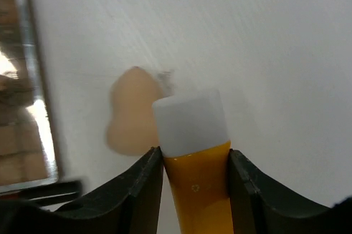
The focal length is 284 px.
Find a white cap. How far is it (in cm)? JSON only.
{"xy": [192, 124], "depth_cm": 13.5}
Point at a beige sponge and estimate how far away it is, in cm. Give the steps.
Location: (131, 118)
Edge pixels: (131, 155), (139, 68)
Apparent span = √((139 - 131)² + (155 - 68)²) = 87 px
Actual span ≈ 5.4 cm
Depth = focal length · actual span / apparent span = 284 · 5.4 / 87 = 17.6 cm
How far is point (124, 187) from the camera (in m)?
0.088
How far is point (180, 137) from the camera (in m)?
0.134
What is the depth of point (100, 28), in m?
0.190
